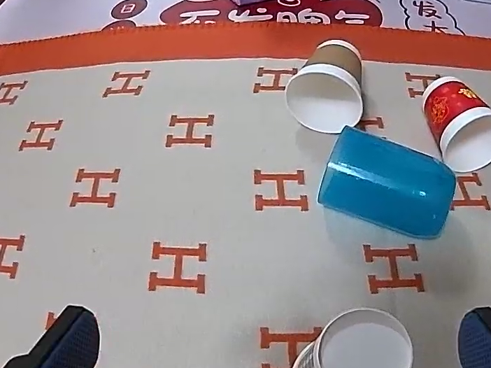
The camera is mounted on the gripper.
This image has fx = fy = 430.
<question>Compared with the red paper cup @ (464, 125), which side edge of the frame is the brown paper cup @ (324, 96) farther from, right or left?</question>
<answer>right</answer>
<question>Someone directly in front of the camera, looking back at it, wants to face the brown paper cup @ (324, 96). Should they turn left or right?</question>
<answer>left</answer>
<question>Suppose the red paper cup @ (464, 125) gets bumped leftward in the photo. Does that move it toward the centre?</question>
<answer>yes</answer>
